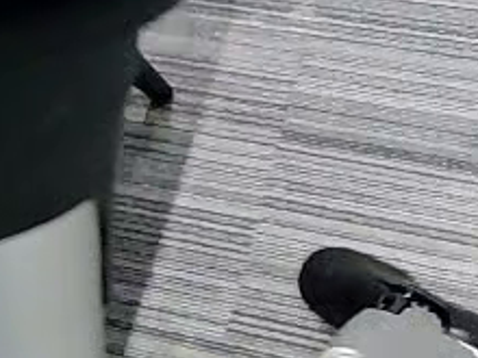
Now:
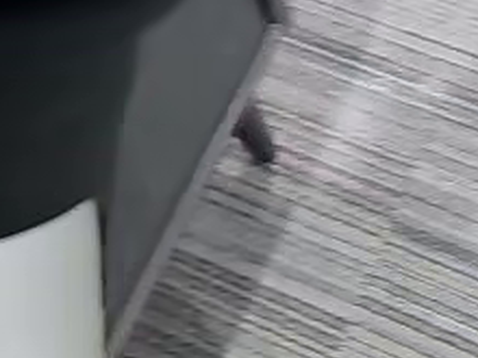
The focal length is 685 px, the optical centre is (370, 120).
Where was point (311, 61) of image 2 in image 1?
[194, 12]
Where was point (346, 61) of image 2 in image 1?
[224, 6]
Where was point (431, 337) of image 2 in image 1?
[329, 218]
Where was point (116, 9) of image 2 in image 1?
on the gripper
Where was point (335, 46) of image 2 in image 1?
out of view
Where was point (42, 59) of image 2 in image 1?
on the gripper
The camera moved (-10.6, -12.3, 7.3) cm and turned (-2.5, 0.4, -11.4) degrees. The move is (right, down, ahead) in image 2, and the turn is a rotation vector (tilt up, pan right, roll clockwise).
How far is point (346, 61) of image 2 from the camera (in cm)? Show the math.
In image 1: (224, 6)
Lens distortion: small
With the camera's turn undone = (224, 6) rotated by (2.5, -0.4, 11.4) degrees = (246, -52)
Parallax in y = -52 - 61 = -113 px
Pixels from centre = -52 - 120 = -172 px
Depth = (focal length * move down - pixels from centre * move ahead) / parallax = (685 * (-12.3) - (-172) * 7.3) / (-113) = (-8425.5 - (-1255.6)) / (-113) = -7169.9 / (-113) = 63.5 cm
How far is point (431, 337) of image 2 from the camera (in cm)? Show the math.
In image 1: (329, 218)
Lens distortion: small
With the camera's turn undone = (329, 218) rotated by (2.5, -0.4, 11.4) degrees = (309, 177)
Parallax in y = 177 - 337 = -160 px
Pixels from centre = 177 - 120 = 57 px
Depth = (focal length * move down - pixels from centre * move ahead) / parallax = (685 * (-12.3) - 57 * 7.3) / (-160) = (-8425.5 - 416.1) / (-160) = -8841.6 / (-160) = 55.3 cm
